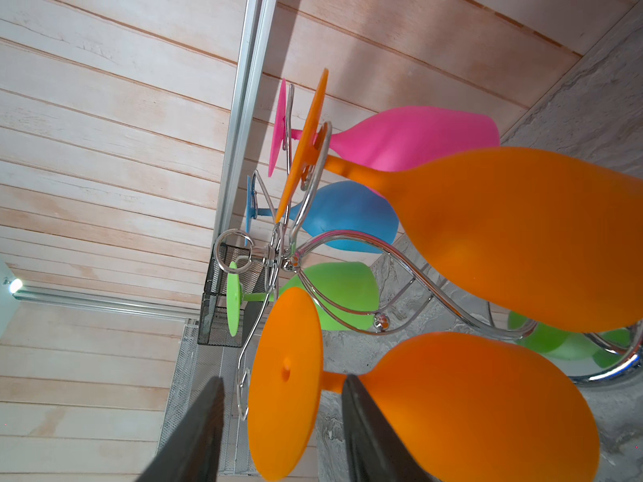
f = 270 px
hey which is further back, the surface at x=602, y=63 or the surface at x=240, y=210 -> surface at x=240, y=210
Between the surface at x=371, y=110 and the surface at x=174, y=205, which is at greater depth? -> surface at x=174, y=205
Which lies at the greater depth: the surface at x=77, y=48 or the surface at x=210, y=436? -> surface at x=77, y=48
Depth of the surface at x=119, y=409 from the viewer, in cm? Digits only. -> 68.6
If you stretched a string from the surface at x=210, y=436 straight to the surface at x=602, y=63, how long would it be, in cm? Digits only. -> 48.8
Q: distance between the surface at x=240, y=210 and the surface at x=119, y=409, in cm? Digits only. -> 65.0
What distance separates the surface at x=174, y=205 from the surface at x=77, y=48, in cm? Digits only. -> 28.2
